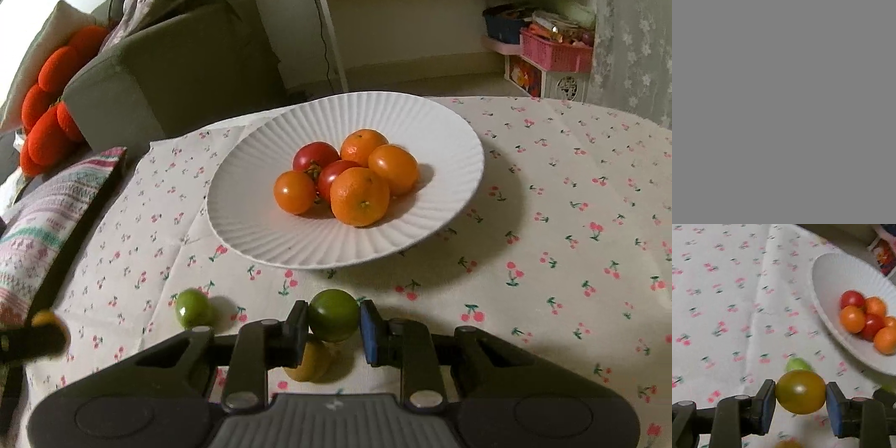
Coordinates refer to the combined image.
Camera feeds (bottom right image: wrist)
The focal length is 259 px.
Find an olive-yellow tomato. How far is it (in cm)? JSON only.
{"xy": [800, 391], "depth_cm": 14.2}
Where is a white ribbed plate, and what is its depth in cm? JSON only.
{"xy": [832, 277], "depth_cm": 37.0}
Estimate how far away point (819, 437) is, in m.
0.242
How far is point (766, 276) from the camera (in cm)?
33.8
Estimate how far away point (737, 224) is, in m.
0.377
